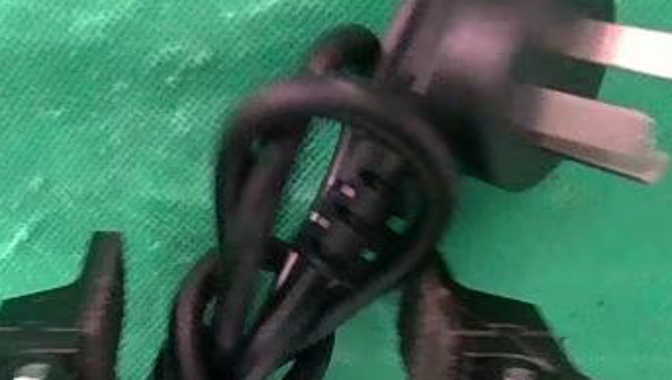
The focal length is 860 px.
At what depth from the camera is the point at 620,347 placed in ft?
0.620

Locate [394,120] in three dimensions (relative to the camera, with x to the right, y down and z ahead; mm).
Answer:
(8, -11, 137)

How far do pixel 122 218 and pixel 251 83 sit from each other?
39 mm

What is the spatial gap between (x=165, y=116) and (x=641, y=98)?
9.2 centimetres

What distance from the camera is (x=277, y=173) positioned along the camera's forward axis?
144 millimetres

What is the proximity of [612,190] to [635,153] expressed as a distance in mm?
41

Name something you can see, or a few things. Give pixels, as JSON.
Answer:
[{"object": "power cord", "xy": [243, 359]}]

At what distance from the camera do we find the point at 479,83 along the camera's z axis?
0.138 m

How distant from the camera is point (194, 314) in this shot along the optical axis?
152mm

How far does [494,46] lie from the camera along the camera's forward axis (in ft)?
0.448

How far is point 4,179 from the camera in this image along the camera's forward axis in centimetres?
17.0

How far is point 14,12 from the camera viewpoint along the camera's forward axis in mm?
161

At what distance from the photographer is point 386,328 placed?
0.184 meters

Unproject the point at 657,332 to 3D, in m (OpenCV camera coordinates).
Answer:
(0.066, 0.030, 0.188)
